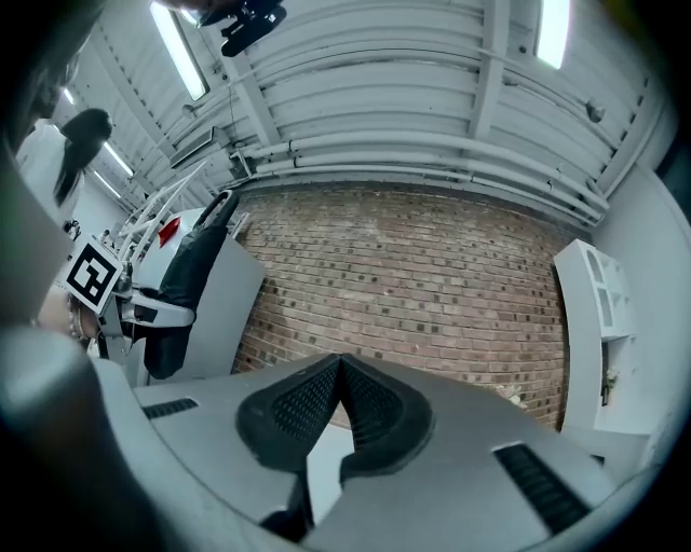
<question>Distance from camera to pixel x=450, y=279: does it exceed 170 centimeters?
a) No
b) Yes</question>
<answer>a) No</answer>
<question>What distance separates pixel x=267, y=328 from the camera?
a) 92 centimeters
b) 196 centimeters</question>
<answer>a) 92 centimeters</answer>
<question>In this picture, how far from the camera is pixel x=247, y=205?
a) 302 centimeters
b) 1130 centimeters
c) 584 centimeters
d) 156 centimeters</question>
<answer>d) 156 centimeters</answer>
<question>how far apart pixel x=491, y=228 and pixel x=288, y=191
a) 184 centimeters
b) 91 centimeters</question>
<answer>a) 184 centimeters</answer>
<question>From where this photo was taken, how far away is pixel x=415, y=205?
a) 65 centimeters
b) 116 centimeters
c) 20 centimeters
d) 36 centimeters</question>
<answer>b) 116 centimeters</answer>
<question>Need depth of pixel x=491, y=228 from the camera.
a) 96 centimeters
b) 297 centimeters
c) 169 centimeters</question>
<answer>a) 96 centimeters</answer>
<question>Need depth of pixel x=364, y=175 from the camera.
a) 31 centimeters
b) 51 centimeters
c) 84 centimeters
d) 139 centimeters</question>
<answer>d) 139 centimeters</answer>
